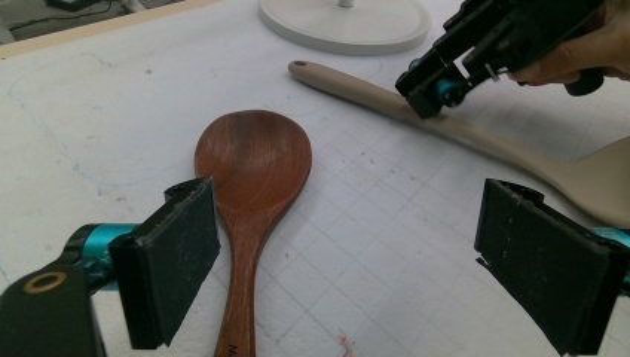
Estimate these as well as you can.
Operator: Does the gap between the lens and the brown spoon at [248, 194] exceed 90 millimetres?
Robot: Yes
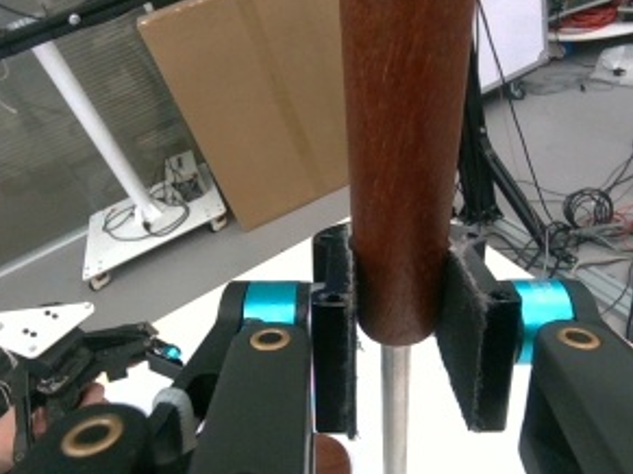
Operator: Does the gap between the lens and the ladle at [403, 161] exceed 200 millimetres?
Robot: No
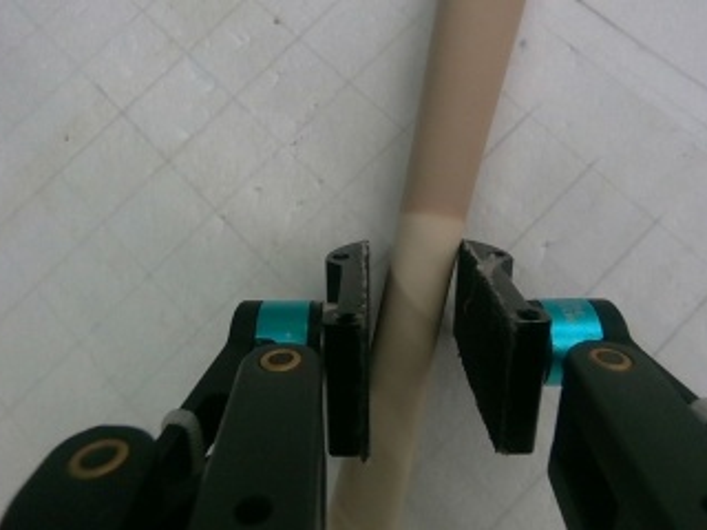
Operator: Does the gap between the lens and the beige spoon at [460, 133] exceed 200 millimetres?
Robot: No
